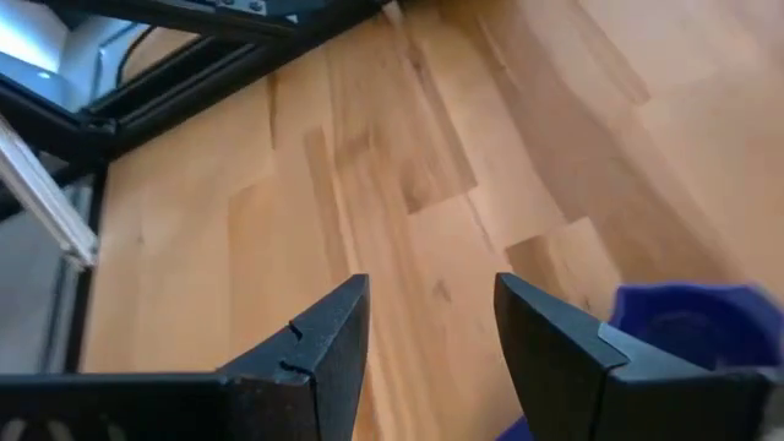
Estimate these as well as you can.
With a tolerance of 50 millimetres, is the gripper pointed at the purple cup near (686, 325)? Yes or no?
no
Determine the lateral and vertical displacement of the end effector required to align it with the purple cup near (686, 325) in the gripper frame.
right by 4.1 inches; down by 1.5 inches
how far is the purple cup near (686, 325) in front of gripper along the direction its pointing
about 1.5 inches
